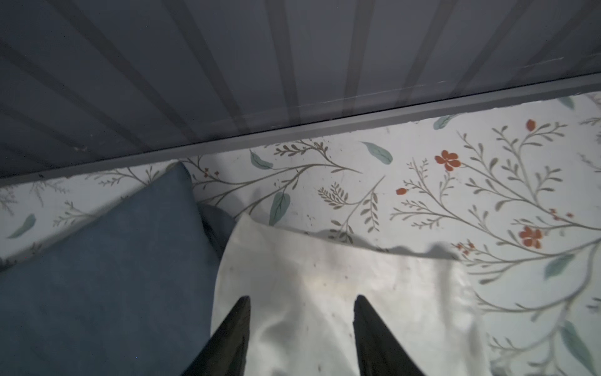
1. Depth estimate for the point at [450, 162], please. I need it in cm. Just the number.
17.9
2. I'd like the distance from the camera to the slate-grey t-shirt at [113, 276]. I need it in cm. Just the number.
14.3
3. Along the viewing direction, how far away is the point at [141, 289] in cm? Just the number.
13.8
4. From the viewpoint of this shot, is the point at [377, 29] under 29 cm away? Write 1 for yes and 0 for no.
1
